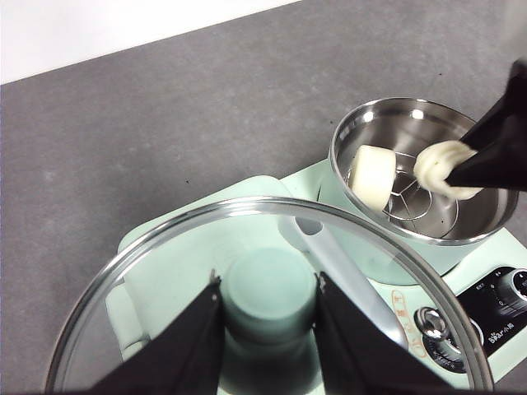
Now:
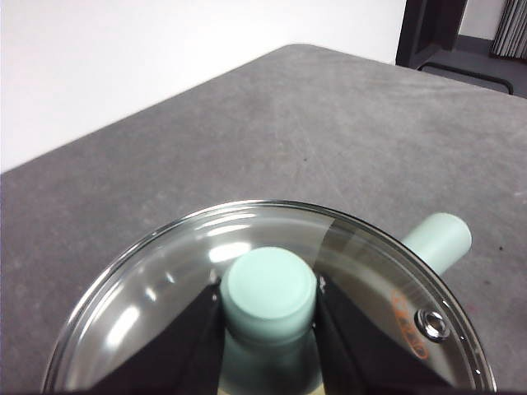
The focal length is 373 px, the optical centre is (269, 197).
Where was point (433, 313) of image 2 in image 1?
moved
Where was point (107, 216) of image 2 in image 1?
[287, 77]
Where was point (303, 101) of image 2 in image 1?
[452, 22]
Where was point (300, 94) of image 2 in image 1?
[451, 14]
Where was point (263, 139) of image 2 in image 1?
[410, 48]
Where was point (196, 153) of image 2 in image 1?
[354, 46]
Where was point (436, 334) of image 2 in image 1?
moved
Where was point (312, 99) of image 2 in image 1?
[461, 22]
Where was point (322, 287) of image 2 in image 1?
on the gripper
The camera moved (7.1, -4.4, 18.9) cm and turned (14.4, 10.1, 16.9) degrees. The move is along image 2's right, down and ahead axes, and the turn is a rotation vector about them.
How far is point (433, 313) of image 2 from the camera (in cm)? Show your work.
Same point in image 1: it moved, so can't triangulate
Depth ≈ 15.8 cm
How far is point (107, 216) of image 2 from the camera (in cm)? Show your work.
Same point in image 1: (287, 77)
Lens distortion: small
Without the rotation = (287, 77) rotated by (-14.4, -10.1, -16.9) degrees = (201, 182)
Parallax in x = 201 - 107 = 94 px
Pixels from centre = 201 - 269 = -68 px
Depth = (focal length · move right - pixels from centre · move ahead) / parallax = (373 · 7.1 - (-68) · 18.9) / 94 = (2648.3 - (-1285.2)) / 94 = 3933.5 / 94 = 41.8 cm
